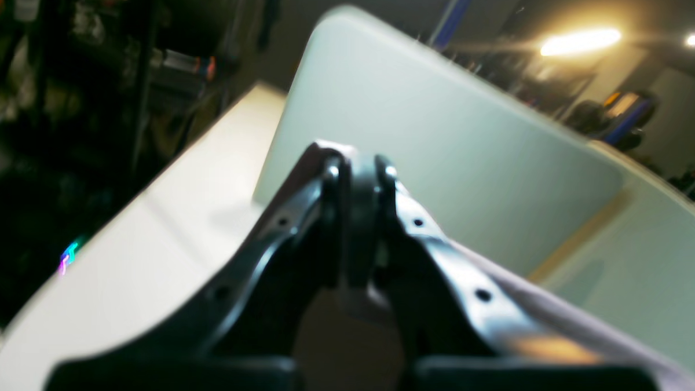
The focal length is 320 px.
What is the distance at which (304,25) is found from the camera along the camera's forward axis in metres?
1.598

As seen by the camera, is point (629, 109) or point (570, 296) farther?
point (629, 109)

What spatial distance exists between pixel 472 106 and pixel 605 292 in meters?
0.562

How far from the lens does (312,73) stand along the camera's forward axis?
2.005 feet

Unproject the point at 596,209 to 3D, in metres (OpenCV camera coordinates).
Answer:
(0.573, 0.033, 0.711)

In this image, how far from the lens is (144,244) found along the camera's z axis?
0.562m

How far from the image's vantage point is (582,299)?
2.533 ft

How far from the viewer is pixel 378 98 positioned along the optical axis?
0.618 m

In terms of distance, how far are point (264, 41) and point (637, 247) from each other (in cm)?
170.5

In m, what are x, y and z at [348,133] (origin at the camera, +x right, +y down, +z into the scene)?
(0.002, -0.130, 0.658)

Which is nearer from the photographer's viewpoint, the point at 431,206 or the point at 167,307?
the point at 167,307

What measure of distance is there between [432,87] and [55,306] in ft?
2.249

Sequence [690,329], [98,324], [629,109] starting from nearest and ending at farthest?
[98,324] → [690,329] → [629,109]

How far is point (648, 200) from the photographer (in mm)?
716

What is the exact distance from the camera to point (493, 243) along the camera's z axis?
76.0cm

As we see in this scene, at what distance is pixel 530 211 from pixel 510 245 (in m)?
0.100

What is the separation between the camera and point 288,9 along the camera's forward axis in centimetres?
156.6

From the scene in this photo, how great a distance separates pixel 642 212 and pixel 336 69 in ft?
2.543

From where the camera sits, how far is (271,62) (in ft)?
5.521

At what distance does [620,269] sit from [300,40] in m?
1.601

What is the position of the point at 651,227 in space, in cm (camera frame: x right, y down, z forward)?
(69.3, 7.2, 69.8)

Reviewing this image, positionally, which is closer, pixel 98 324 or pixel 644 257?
pixel 98 324

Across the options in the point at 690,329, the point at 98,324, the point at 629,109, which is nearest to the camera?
the point at 98,324
